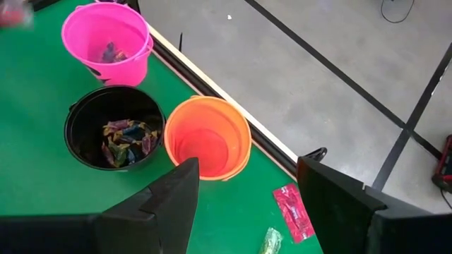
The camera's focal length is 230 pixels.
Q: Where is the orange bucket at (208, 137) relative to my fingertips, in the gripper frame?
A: left by 5.7 centimetres, then down by 14.3 centimetres, then forward by 36.7 centimetres
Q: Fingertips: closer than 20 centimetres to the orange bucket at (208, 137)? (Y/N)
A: N
